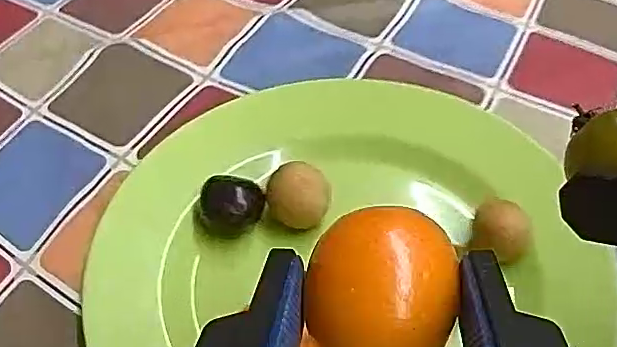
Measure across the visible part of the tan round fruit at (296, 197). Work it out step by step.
Real span ≈ 2.7 cm
Endpoints: (282, 223), (313, 167)
Span in pixels = sqrt((313 - 282)^2 + (223 - 167)^2) = 64 px
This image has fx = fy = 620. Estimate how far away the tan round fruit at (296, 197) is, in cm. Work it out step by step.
Depth = focal length * real span / span in pixels = 620 * 2.7 / 64 = 26.2 cm
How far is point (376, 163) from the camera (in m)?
0.30
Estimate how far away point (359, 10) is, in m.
0.41
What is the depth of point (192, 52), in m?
0.36
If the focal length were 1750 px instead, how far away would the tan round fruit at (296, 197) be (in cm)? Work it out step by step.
Depth = focal length * real span / span in pixels = 1750 * 2.7 / 64 = 73.8 cm
